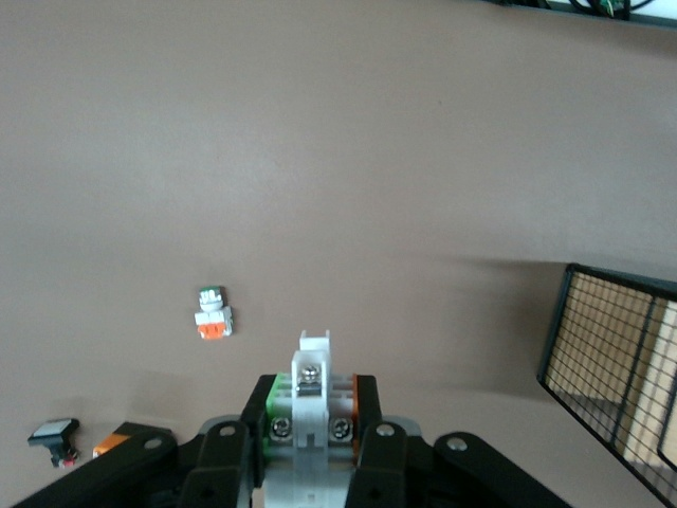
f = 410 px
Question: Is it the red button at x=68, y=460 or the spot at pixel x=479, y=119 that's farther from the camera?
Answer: The red button at x=68, y=460

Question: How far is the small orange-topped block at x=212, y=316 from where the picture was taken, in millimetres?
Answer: 510 mm

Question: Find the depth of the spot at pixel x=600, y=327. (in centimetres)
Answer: 45.1 cm

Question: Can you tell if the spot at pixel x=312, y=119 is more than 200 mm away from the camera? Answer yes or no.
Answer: Yes

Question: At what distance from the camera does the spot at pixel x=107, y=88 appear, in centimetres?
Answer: 50.7 cm

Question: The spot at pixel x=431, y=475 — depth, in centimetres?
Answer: 10.6 cm

